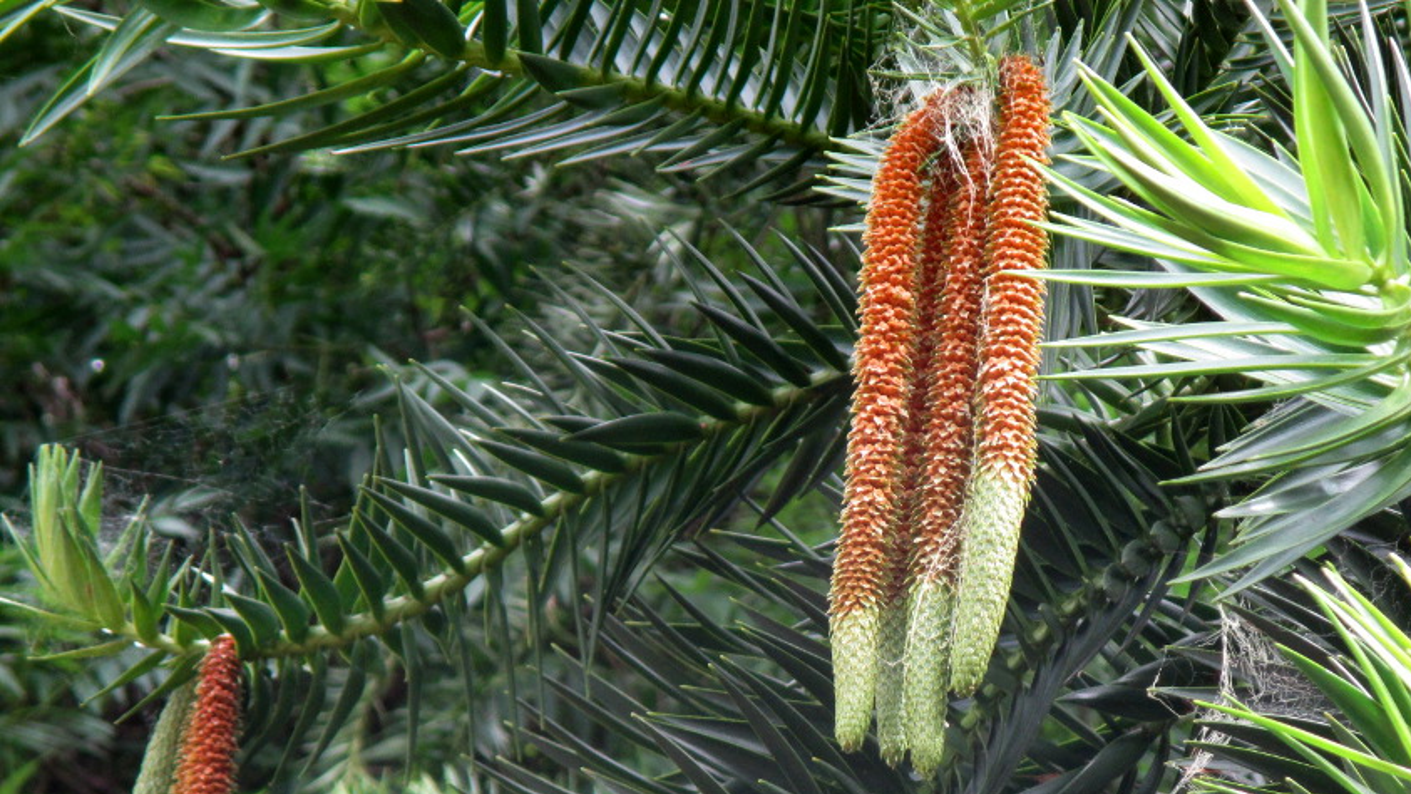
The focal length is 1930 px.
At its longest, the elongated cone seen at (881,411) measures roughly 9cm.
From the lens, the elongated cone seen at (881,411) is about 27cm away.
